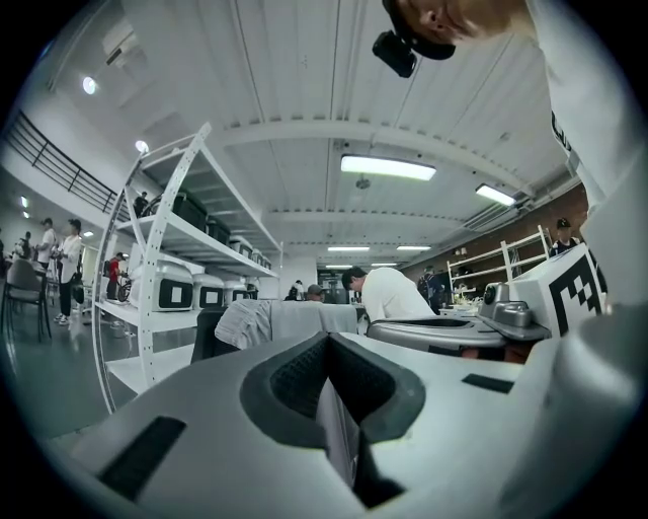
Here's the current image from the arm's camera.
The camera sees the point at column 306, row 150 at a depth of 1.7m.
The distance from the point at column 393, row 123 to the point at column 393, row 233 is 3.2m.
From the lens, the point at column 286, row 283 is about 4.9m away.
The Euclidean distance from the point at column 330, row 256 to the point at column 286, row 283 measures 1.7m.
From the camera's viewpoint, the closer of the point at column 393, row 233 and the point at column 393, row 123 is the point at column 393, row 123.
